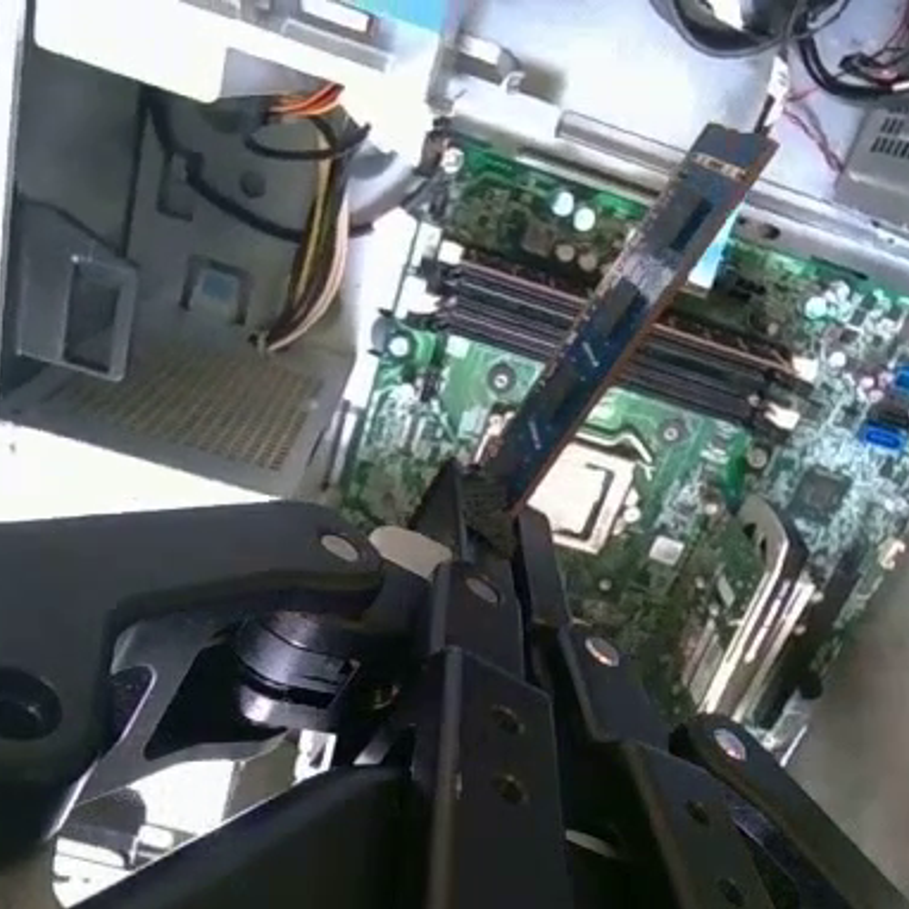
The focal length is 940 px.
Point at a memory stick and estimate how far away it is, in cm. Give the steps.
Position in the image: (629, 298)
Edge pixels: (504, 487), (743, 134)
Size in the image = √((743 - 504)² + (487 - 134)²) = 426 px
True size ≈ 6.5 cm
Depth = focal length × true size / size in the image = 940 × 6.5 / 426 = 14.3 cm
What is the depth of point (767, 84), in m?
0.345
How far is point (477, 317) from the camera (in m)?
0.367
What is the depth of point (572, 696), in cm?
11.4
